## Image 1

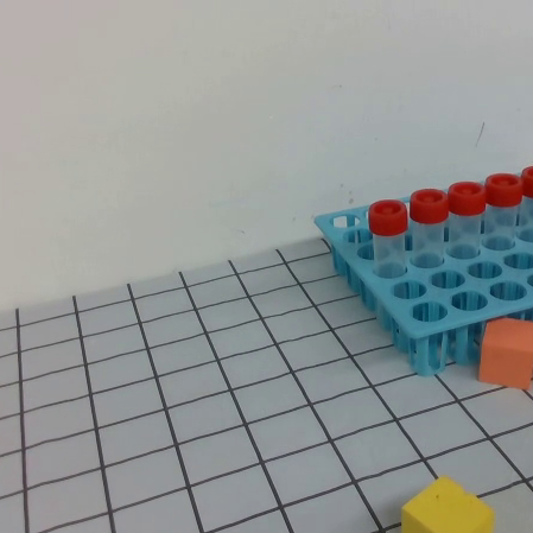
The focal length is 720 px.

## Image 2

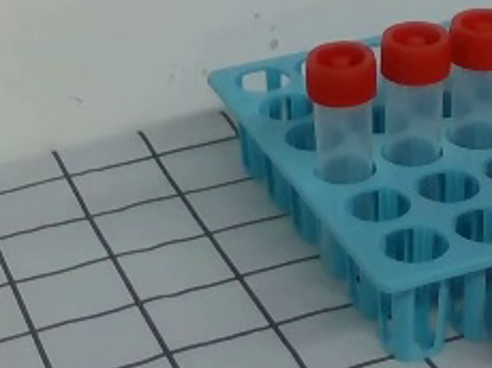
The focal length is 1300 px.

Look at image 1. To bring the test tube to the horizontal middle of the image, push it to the left.
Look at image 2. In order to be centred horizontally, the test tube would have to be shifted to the left.
